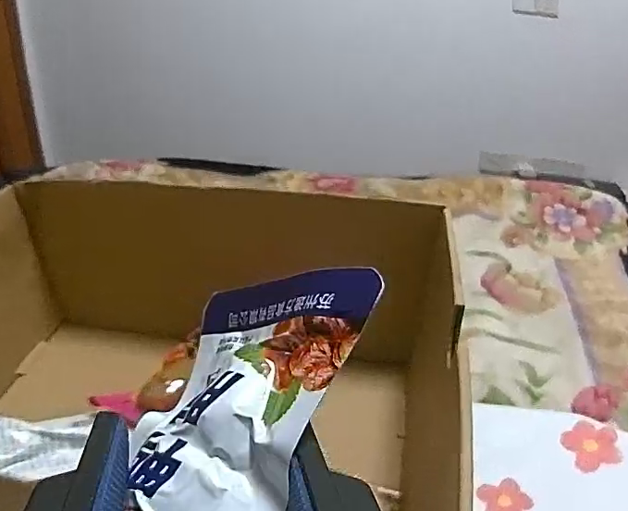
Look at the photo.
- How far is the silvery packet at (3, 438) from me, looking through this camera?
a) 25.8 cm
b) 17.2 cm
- a
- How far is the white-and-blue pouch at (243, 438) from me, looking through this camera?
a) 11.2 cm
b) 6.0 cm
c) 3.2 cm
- a
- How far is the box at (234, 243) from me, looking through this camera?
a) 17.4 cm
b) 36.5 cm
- b
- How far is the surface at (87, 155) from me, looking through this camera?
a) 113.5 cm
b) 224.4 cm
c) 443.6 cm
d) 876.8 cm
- b
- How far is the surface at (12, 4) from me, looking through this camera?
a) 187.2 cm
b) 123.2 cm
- a
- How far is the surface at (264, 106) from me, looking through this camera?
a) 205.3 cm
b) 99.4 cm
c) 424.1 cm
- a
